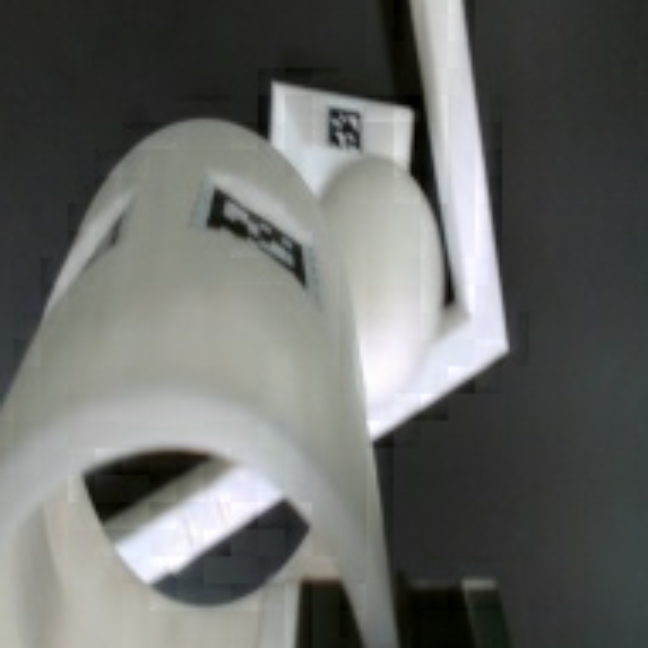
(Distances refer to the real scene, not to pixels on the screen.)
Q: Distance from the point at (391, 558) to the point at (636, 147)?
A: 22.7 cm.
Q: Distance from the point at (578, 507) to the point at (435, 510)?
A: 10.7 cm.
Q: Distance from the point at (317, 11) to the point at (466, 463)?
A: 19.6 cm.
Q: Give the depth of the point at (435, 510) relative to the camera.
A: 37.1 cm.
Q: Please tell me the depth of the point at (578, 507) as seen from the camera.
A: 38.2 cm.
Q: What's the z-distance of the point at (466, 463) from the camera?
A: 36.9 cm.
